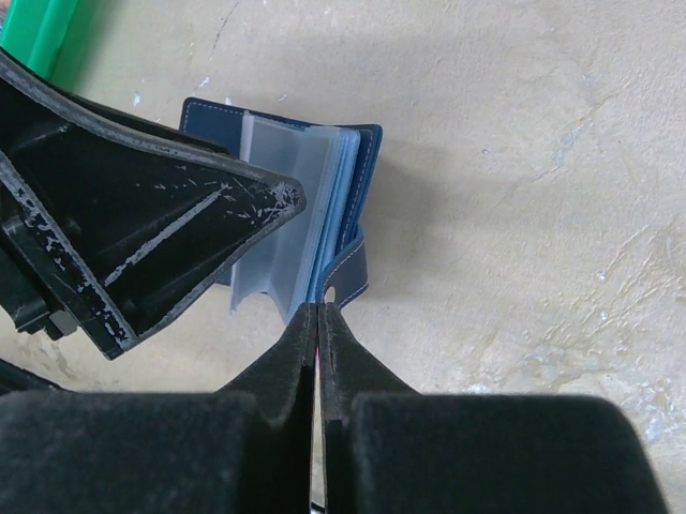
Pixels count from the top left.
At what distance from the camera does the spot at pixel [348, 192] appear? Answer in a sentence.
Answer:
The depth is 7.7 inches.
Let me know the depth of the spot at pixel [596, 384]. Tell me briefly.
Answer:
Estimated at 8.9 inches.
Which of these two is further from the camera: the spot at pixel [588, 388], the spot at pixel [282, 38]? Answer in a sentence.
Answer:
The spot at pixel [282, 38] is more distant.
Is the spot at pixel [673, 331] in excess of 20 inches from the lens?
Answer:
no
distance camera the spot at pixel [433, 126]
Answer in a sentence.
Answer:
The camera is 9.5 inches from the spot at pixel [433, 126].
